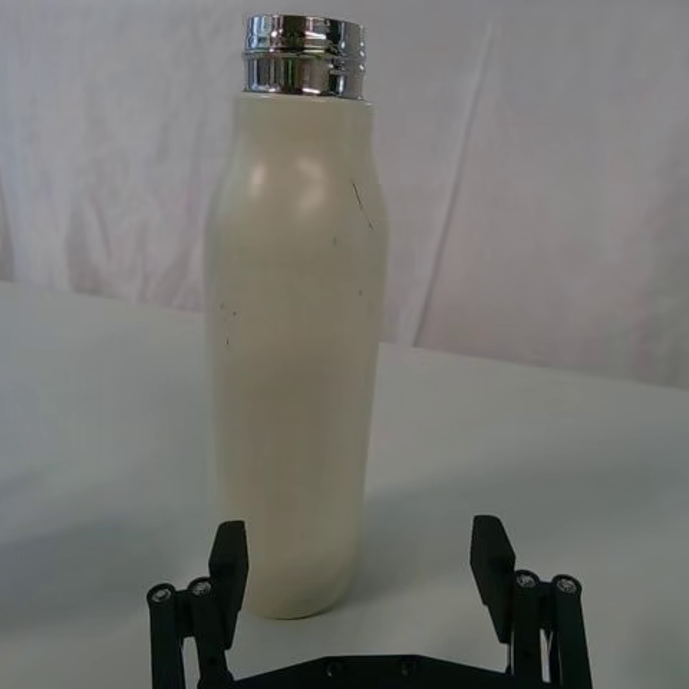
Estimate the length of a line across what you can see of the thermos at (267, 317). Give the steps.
Physical size ≈ 6.0 cm
Edges: (205, 317), (382, 317)
Size in the image = 382 - 205 = 177 px
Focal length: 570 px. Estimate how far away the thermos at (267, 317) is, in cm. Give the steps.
Depth = focal length × physical size / size in the image = 570 × 6.0 / 177 = 19.3 cm
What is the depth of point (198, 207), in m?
0.613
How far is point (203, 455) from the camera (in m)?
0.350
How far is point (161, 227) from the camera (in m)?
0.634
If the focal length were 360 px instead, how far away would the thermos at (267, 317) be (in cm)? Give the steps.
Depth = focal length × physical size / size in the image = 360 × 6.0 / 177 = 12.2 cm
